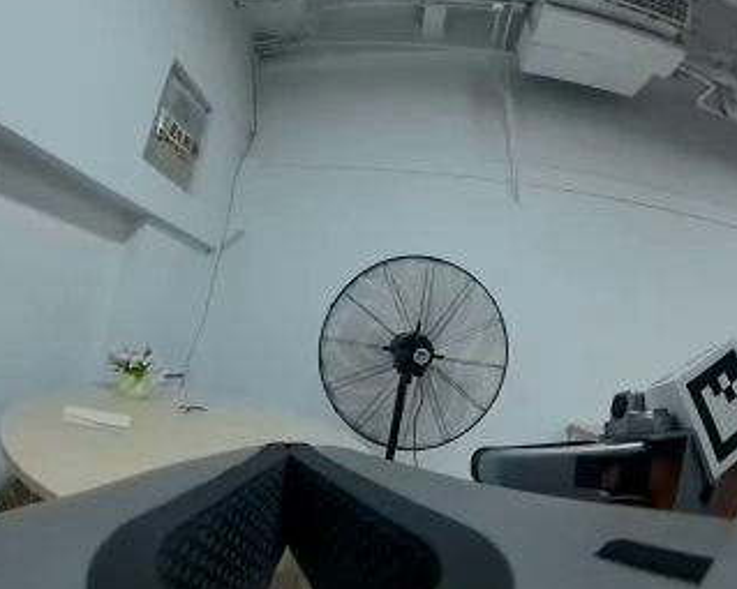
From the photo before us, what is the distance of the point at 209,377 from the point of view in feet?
6.602

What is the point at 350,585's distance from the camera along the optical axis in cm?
7.9

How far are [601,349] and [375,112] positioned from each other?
204.0 cm

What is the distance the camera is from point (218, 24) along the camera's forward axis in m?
1.555

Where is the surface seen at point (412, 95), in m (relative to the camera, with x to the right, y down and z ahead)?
(0.342, -1.327, 2.178)

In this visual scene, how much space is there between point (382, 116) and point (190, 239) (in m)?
1.471

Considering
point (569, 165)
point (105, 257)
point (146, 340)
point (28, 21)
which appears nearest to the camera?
point (28, 21)

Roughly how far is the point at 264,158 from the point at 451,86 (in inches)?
54.13

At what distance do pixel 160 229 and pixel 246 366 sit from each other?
97.9cm

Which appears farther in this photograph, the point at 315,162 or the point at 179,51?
the point at 315,162

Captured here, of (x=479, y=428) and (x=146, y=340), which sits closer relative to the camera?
(x=146, y=340)

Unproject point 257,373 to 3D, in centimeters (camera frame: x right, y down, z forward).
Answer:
(-65.7, 48.9, 201.4)

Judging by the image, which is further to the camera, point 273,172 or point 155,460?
point 273,172

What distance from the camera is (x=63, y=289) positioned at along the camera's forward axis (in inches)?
40.21

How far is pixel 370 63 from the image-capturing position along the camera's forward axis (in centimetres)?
220.2

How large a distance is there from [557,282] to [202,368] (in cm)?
223.1

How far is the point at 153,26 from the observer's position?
1.057 meters

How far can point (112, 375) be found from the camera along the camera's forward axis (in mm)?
1290

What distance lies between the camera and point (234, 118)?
1960 millimetres

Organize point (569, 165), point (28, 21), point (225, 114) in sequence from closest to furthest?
point (28, 21), point (225, 114), point (569, 165)

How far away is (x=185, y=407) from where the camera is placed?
1021 mm

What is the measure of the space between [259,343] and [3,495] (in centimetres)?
151.0

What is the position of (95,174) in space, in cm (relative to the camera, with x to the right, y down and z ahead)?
(-95.6, -43.1, 94.7)
